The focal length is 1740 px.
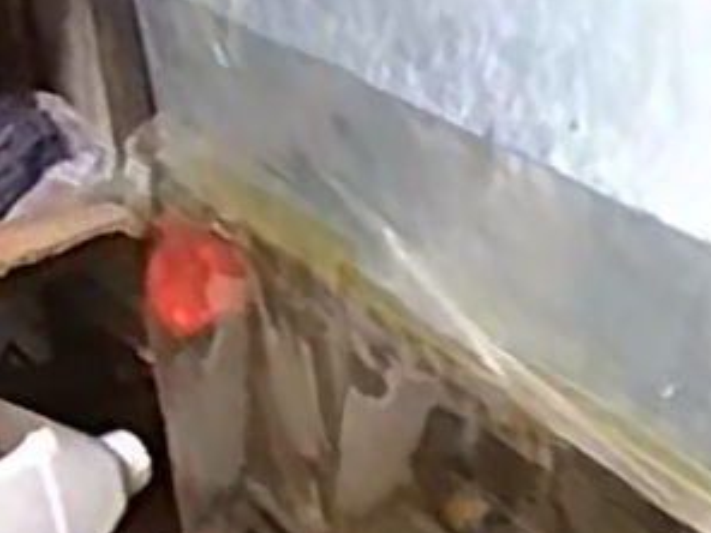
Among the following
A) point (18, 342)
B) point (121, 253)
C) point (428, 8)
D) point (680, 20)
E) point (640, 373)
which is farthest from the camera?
point (18, 342)

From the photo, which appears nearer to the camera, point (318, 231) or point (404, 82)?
point (404, 82)

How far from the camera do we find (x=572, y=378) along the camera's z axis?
76.7 centimetres

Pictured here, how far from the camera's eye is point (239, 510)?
1.201 m

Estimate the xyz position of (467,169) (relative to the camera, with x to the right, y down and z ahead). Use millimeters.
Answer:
(49, -43, 768)

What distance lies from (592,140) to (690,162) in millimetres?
59

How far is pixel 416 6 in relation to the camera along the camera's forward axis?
0.799m

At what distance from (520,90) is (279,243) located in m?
0.278

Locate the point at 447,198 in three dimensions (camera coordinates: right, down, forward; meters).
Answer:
(0.042, -0.031, 0.794)

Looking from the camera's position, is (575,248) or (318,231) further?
(318,231)

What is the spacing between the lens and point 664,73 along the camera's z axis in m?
0.651

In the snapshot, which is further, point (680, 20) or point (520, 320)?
point (520, 320)

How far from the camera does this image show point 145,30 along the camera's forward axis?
3.366ft

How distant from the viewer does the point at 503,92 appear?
737 millimetres

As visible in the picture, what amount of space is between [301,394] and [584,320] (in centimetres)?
36.8

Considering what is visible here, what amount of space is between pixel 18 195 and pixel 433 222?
0.387m

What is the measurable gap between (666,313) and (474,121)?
0.394 feet

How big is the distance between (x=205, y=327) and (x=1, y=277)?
140mm

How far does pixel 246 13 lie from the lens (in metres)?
0.911

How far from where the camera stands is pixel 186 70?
3.390ft

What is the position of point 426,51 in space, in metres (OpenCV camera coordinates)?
(0.032, -0.097, 0.789)

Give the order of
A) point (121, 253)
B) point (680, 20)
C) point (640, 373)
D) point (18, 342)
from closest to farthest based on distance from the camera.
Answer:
1. point (680, 20)
2. point (640, 373)
3. point (121, 253)
4. point (18, 342)

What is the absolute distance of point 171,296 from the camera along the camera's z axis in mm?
1086
